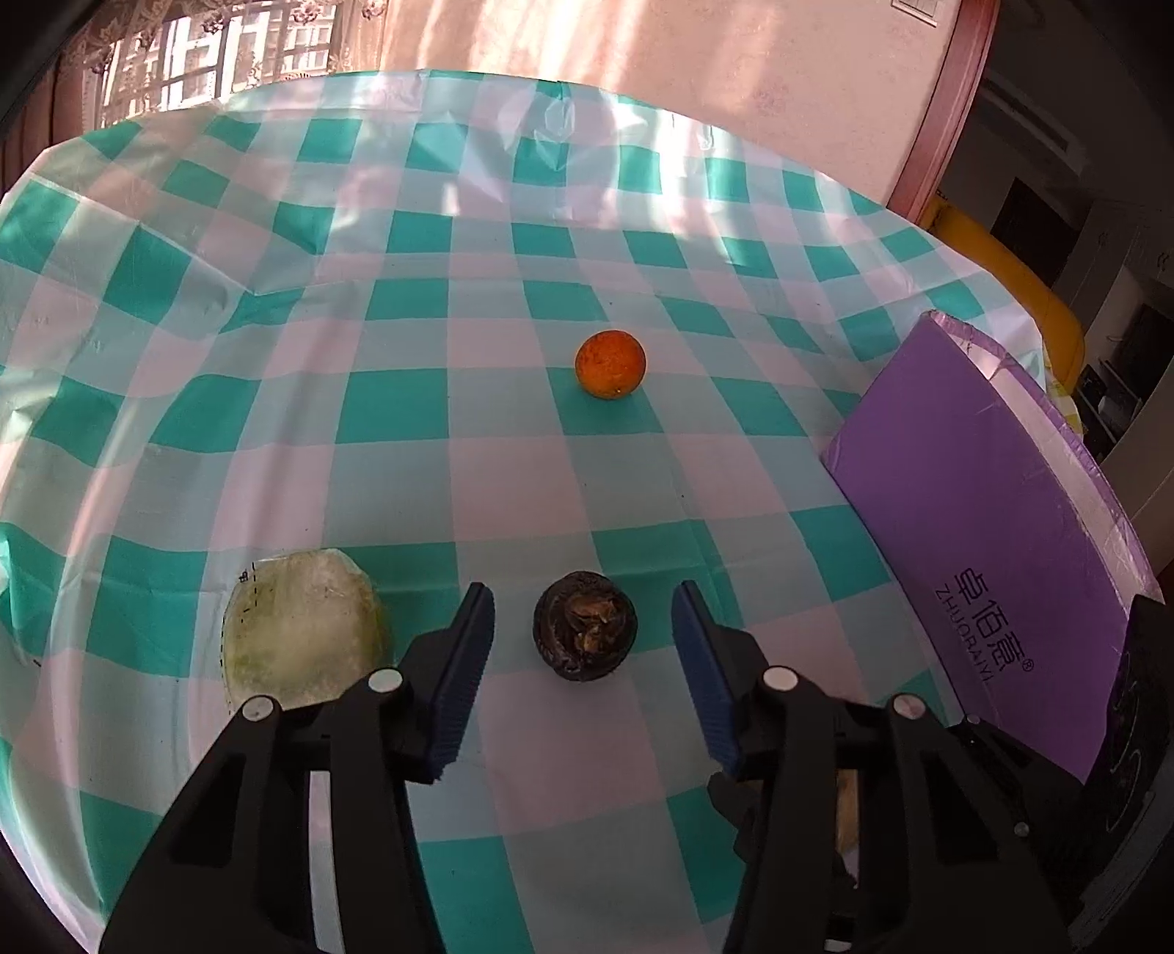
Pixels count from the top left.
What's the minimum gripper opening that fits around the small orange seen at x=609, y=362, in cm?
3.7 cm
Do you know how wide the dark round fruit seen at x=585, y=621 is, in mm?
35 mm
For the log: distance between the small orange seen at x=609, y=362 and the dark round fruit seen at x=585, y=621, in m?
0.137 m
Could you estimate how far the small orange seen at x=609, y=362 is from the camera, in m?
0.227 m
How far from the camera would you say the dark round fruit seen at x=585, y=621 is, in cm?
14.3 cm
